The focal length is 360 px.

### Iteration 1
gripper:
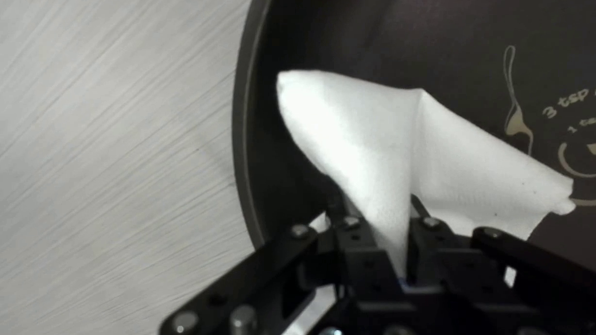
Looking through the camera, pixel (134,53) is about 200 mm away.

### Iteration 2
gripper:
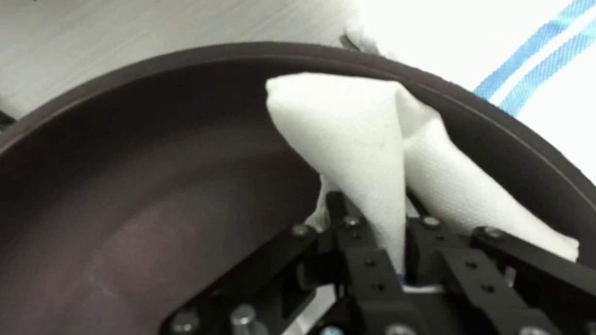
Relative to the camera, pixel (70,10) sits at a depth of 196 mm.
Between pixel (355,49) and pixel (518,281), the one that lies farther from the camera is pixel (355,49).
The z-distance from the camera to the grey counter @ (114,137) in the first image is 228 mm.
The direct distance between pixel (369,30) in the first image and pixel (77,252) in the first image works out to 269 mm.
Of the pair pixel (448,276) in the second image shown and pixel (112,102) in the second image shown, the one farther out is pixel (112,102) in the second image shown.
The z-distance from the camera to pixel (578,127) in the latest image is 163 mm.
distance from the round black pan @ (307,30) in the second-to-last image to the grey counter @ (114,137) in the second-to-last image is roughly 149 mm
